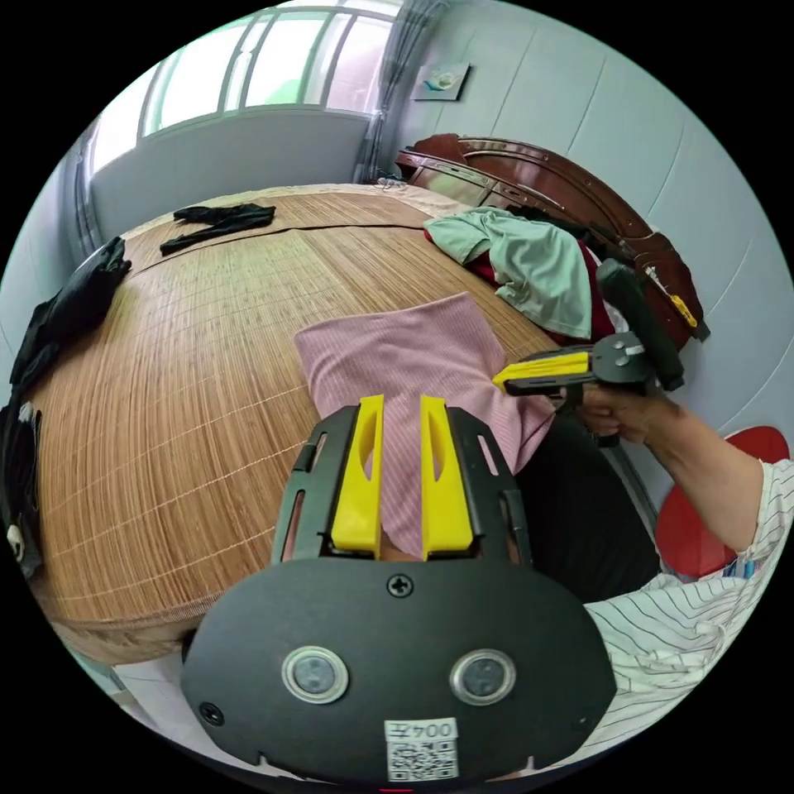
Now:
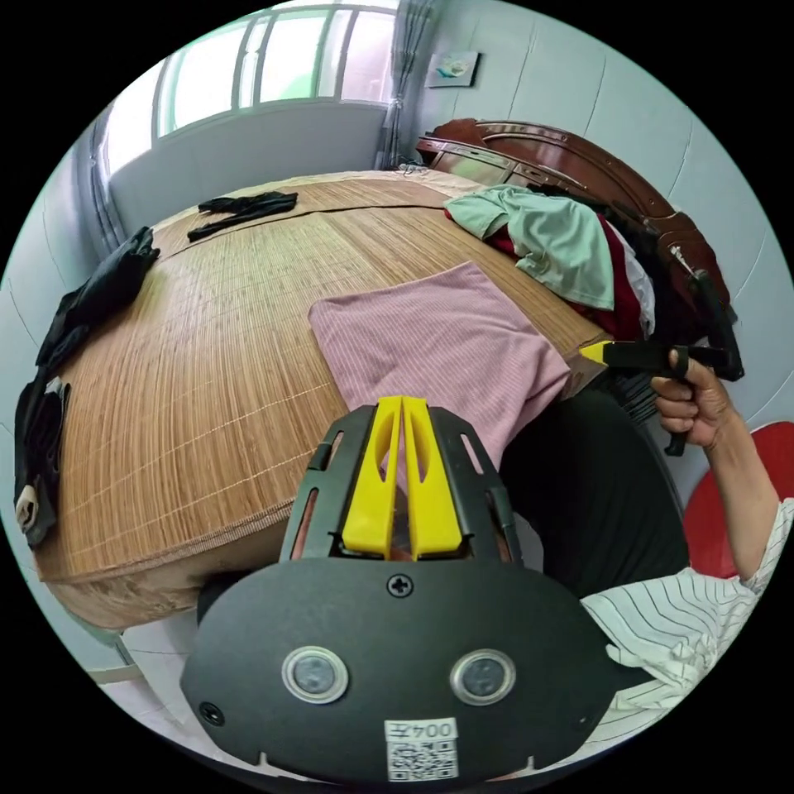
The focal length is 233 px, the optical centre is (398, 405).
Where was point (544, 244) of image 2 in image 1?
[526, 273]
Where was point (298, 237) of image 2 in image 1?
[275, 258]
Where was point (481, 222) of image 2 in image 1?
[463, 246]
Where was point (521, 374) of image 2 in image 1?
[508, 424]
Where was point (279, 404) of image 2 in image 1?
[265, 462]
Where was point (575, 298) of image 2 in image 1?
[553, 327]
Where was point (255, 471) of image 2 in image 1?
[249, 534]
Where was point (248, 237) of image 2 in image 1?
[222, 255]
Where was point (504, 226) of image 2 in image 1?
[485, 252]
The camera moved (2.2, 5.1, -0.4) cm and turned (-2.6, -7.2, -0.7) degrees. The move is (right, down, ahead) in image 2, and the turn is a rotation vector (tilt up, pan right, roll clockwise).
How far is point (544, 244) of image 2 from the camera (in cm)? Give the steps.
Match in image 1: (526, 273)
Lens distortion: too large to triangulate
Depth by eye ≈ 44.2 cm
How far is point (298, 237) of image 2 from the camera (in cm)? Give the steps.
Match in image 1: (275, 258)
Lens distortion: too large to triangulate
Depth by eye ≈ 48.5 cm
